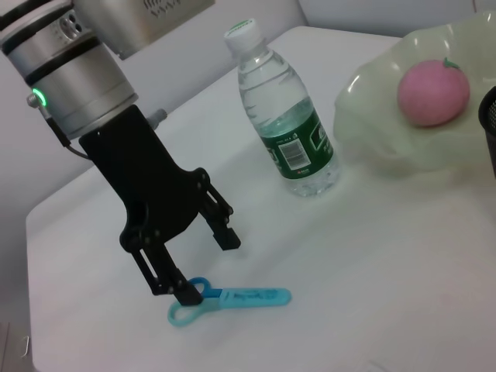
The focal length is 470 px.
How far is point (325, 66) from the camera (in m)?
0.694
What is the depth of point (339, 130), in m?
0.450
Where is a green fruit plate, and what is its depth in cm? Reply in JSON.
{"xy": [387, 142], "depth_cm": 47.2}
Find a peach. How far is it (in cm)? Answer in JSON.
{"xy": [434, 92], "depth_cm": 43.4}
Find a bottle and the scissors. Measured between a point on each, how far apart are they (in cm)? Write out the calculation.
Bottle: at (291, 128), depth ~ 42.6 cm
Scissors: at (236, 297), depth ~ 40.5 cm
Offset across the image ~ 15.7 cm
Depth offset = 42.6 - 40.5 = 2.1 cm
Distance = sqrt(offset across the image**2 + depth offset**2) = sqrt(15.7**2 + 2.1**2) = 15.8 cm
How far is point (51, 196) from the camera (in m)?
0.805
